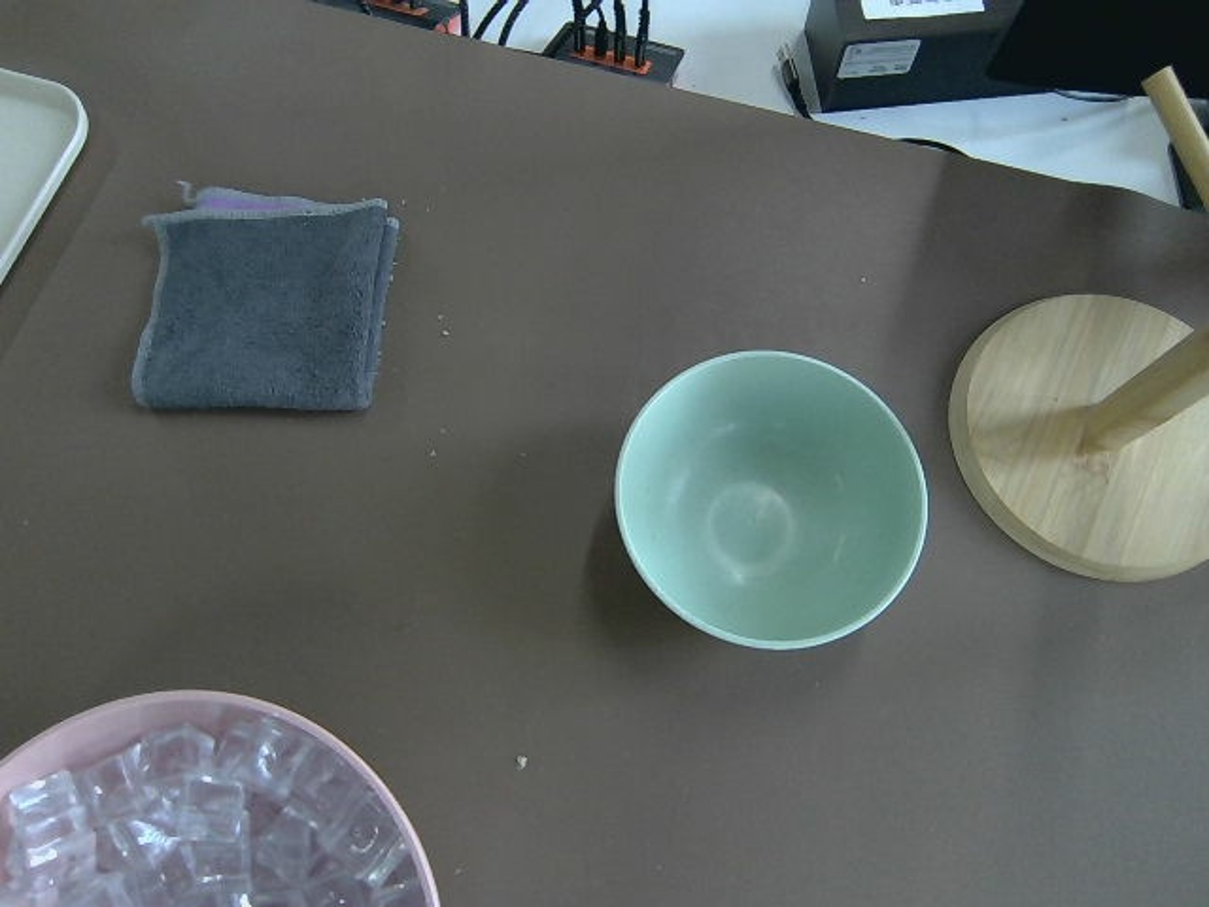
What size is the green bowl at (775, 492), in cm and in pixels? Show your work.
True size ≈ 13.3 cm
Opposite edges: (616, 499), (926, 499)
Size in pixels = 926 − 616 = 310 px
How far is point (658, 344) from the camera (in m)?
0.466
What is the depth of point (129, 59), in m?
0.539
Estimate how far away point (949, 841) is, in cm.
38.4
